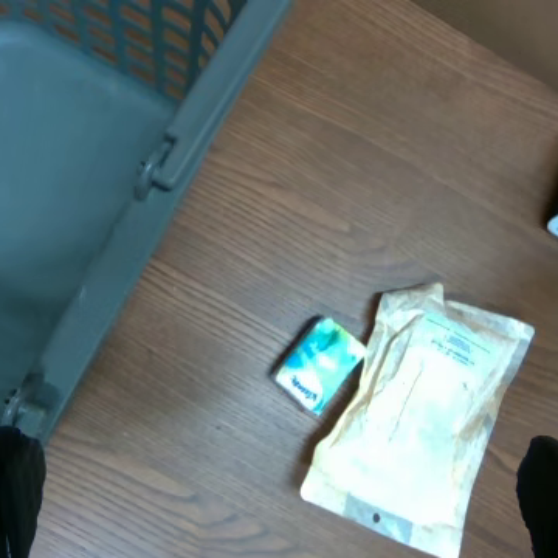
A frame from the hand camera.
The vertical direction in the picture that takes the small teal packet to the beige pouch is down.
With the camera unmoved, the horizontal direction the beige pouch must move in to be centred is left.
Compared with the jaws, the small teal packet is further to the right in the image.
